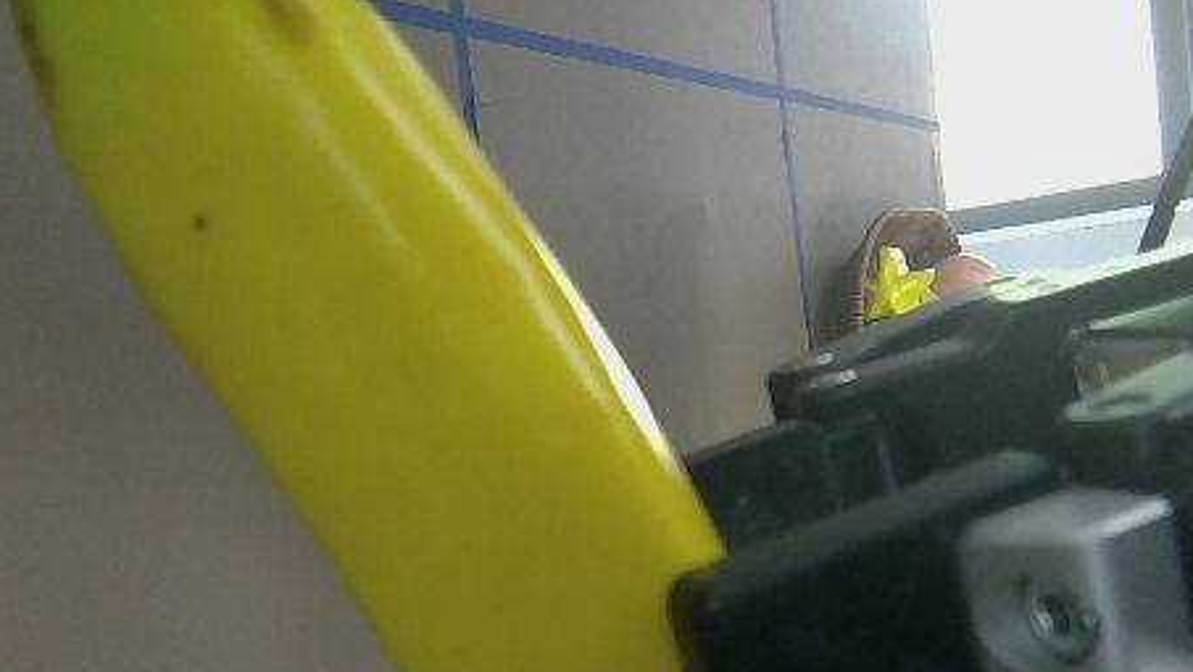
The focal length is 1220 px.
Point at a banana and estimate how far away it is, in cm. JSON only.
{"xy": [298, 204], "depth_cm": 11.5}
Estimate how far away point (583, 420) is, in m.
0.120
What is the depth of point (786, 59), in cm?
94.4
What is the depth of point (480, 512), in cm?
12.0
